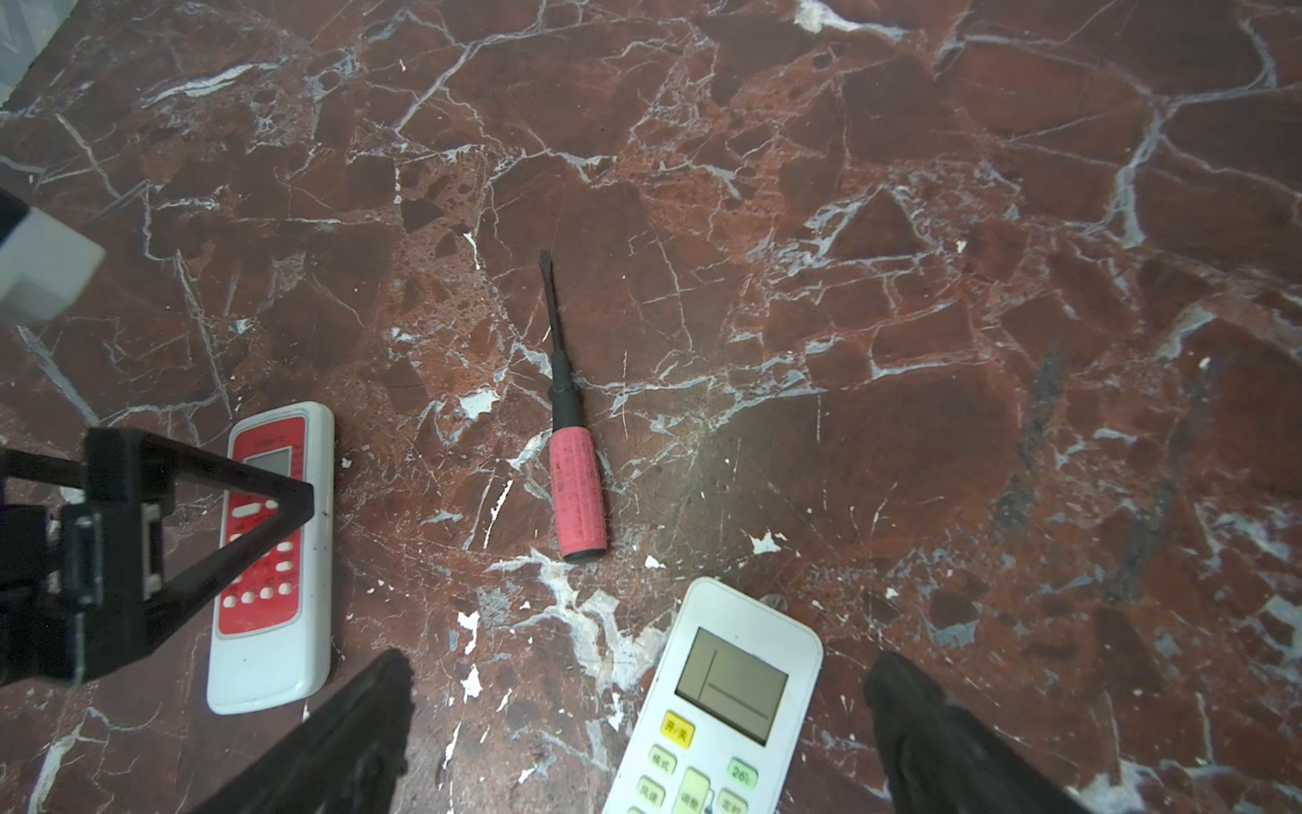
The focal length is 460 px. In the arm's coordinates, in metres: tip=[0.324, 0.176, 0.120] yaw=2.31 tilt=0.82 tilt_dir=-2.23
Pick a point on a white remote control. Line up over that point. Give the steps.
White remote control: at (716, 733)
Spot straight below the gripper: (673, 629)
Gap right in the image ~ 0.015 m
Gap up in the image ~ -0.033 m
Image right, in the arm's axes = (cos(yaw), sin(yaw)) = (cos(2.31), sin(2.31)) = (-0.674, 0.739)
Image up, in the arm's axes = (-sin(yaw), cos(yaw)) = (-0.739, -0.674)
Move = gap right * image right + gap up * image up = 0.015 * (-0.674, 0.739) + (-0.033) * (-0.739, -0.674) = (0.014, 0.033) m
Target = tip + move = (0.324, 0.176) + (0.014, 0.033) = (0.338, 0.209) m
Distance to move = sqrt(0.014**2 + 0.033**2) = 0.036 m
Lined up already (within 0.02 m)? 0.036 >= 0.02, so no
